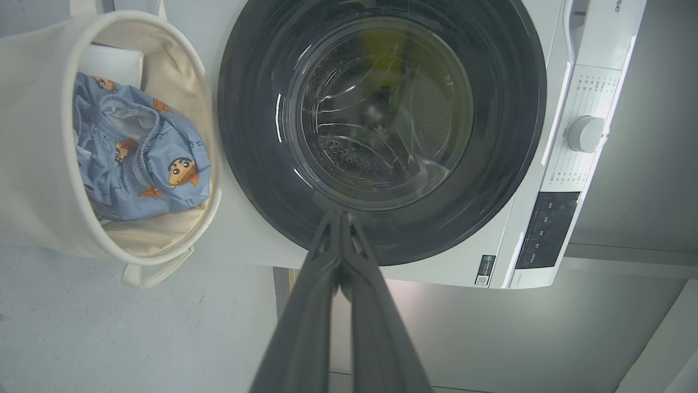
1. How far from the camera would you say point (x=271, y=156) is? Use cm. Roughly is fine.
45 cm, roughly.
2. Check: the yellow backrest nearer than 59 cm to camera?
I can't tell, because I don't see any yellow backrest.
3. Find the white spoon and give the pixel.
I don't see the white spoon anywhere in the frame.
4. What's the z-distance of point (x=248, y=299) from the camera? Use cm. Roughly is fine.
It's roughly 110 cm from the lens.
